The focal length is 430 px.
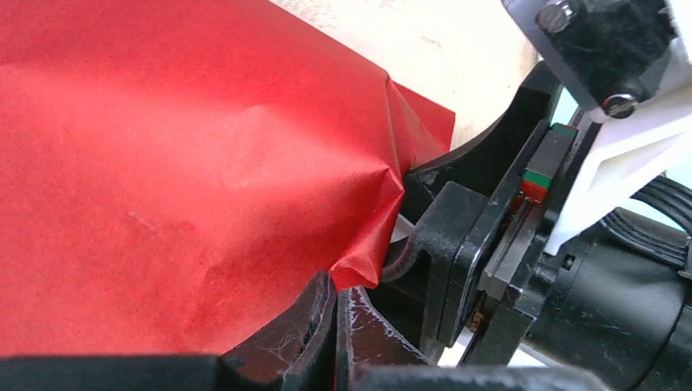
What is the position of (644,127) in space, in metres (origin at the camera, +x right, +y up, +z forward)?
(0.059, 0.013, 0.083)

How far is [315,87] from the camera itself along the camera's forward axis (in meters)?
0.162

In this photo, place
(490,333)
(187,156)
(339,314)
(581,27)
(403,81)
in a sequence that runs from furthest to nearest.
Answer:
(403,81), (187,156), (490,333), (339,314), (581,27)

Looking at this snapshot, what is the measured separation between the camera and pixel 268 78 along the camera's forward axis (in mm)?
158

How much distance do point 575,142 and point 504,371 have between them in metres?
0.111

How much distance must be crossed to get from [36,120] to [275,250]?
0.093m

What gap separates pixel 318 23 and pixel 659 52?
0.261 meters

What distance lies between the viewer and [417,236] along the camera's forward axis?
106mm

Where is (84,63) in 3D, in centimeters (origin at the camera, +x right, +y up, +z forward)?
(-9.1, 4.6, 15.2)

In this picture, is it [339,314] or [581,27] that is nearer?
[581,27]

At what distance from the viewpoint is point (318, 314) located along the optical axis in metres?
0.100

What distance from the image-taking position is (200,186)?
0.149 metres

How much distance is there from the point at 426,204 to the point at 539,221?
0.327ft

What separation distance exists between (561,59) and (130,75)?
0.136 m

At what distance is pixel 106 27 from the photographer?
158mm

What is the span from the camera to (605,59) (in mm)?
80

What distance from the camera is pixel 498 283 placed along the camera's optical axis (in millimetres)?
102

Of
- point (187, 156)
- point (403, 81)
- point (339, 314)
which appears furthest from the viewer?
point (403, 81)

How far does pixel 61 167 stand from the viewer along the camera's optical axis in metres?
0.153

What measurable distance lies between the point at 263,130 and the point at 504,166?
9.2 cm

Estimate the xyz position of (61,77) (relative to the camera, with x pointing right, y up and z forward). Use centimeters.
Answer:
(-9.8, 4.0, 15.0)

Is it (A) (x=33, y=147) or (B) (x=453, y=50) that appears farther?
(B) (x=453, y=50)

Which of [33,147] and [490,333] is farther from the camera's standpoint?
[33,147]
